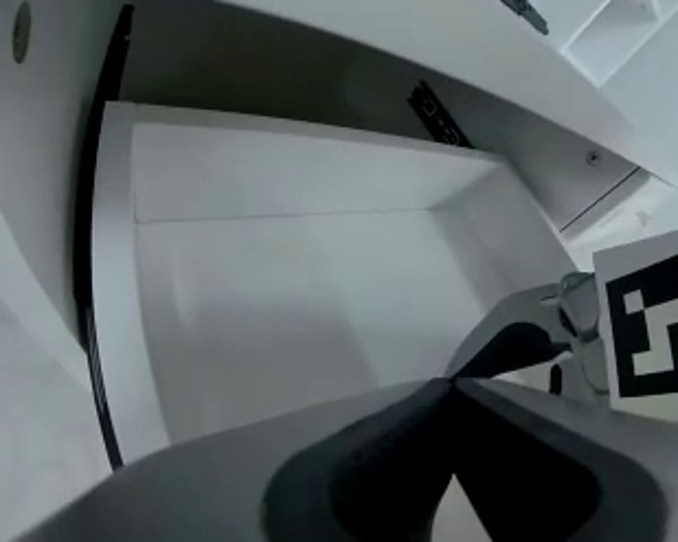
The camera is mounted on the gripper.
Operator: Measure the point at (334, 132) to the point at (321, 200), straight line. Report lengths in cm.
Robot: around 6.6cm
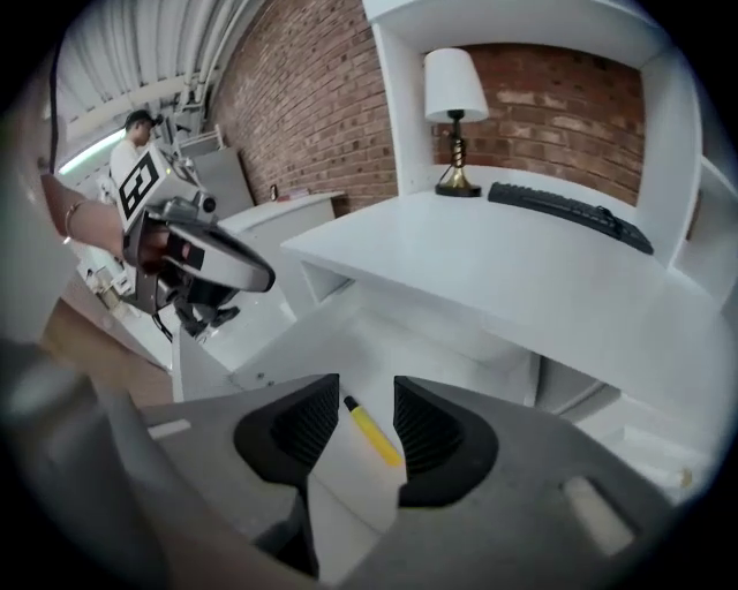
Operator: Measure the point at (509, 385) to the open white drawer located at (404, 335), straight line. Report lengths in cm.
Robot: around 20.1cm
